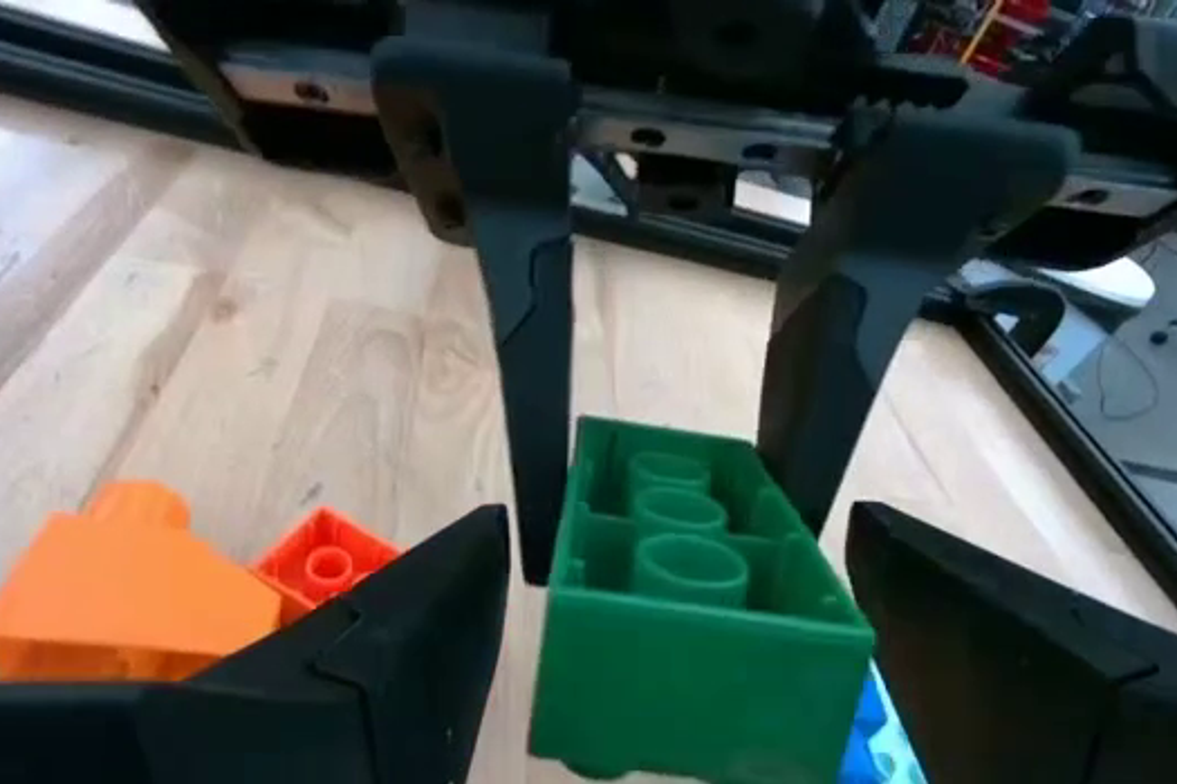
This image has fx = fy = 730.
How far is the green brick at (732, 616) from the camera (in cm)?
6.9
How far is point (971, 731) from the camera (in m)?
0.075
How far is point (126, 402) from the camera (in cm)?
26.3
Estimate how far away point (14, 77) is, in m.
0.386
